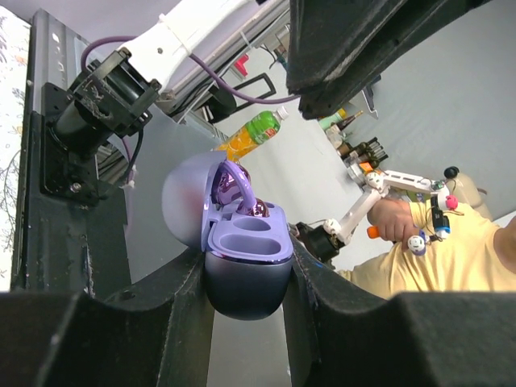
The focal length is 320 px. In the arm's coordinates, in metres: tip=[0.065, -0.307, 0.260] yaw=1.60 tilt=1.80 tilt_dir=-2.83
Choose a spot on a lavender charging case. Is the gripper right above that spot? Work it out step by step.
Lavender charging case: at (264, 242)
Going straight down, the gripper lands: below the picture
Offset right in the picture ≈ -0.017 m
Offset up in the picture ≈ -0.042 m (as if seen from straight overhead; perspective puts the point's pixel above the landing spot)
Picture right, in the arm's axes = (cos(yaw), sin(yaw)) = (cos(1.60), sin(1.60)) = (-0.029, 1.000)
Picture up, in the arm's axes = (-sin(yaw), cos(yaw)) = (-1.000, -0.029)
Move = offset right · picture right + offset up · picture up = -0.017 · (-0.029, 1.000) + (-0.042) · (-1.000, -0.029) = (0.042, -0.016) m
New position = tip + move = (0.065, -0.307) + (0.042, -0.016) = (0.107, -0.323) m
Distance to move = √(0.042² + (-0.016)²) = 0.045 m
Lined up (within 0.02 m)? 0.045 ≥ 0.02, so no
